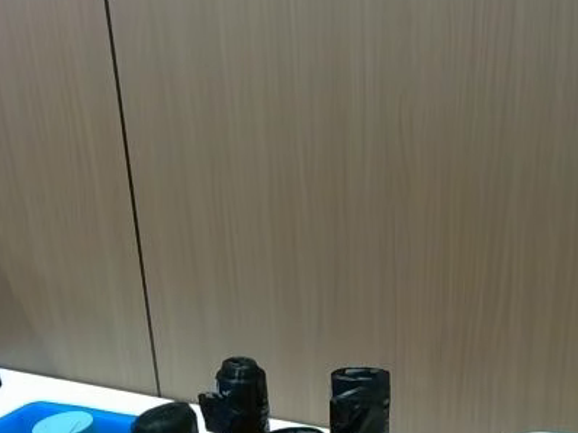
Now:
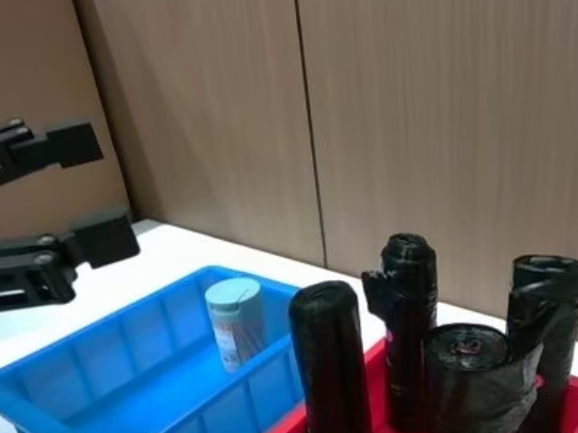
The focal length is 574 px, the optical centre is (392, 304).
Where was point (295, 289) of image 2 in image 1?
[131, 416]
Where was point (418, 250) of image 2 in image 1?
[250, 371]
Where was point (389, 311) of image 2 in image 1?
[226, 428]
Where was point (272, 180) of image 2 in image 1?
[101, 314]
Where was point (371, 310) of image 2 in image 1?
[208, 428]
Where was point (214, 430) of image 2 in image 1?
out of view
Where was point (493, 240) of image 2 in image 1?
[318, 359]
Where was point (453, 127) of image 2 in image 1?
[277, 263]
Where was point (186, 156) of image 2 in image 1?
[4, 293]
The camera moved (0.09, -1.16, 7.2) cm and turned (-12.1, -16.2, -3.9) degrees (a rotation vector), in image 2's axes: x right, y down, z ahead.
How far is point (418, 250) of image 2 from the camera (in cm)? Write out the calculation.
In image 1: (250, 371)
Lens distortion: small
With the camera's turn undone = (250, 371) rotated by (12.1, 16.2, 3.9) degrees = (416, 244)
Shift in y = 244 - 250 = -6 px, too small to triangulate
Depth ≈ 39.9 cm
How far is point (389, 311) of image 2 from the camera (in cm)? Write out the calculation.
In image 1: (226, 428)
Lens distortion: small
With the camera's turn undone = (226, 428) rotated by (12.1, 16.2, 3.9) degrees = (391, 296)
Shift in y = 296 - 311 = -15 px
Pixels from centre = 296 - 304 = -8 px
Depth = (focal length × move down - pixels from centre × move ahead) / shift = (574 × (-1.16) - (-8) × 7.2) / (-15) = (-665.84 - (-57.6)) / (-15) = -608.24 / (-15) = 40.5 cm
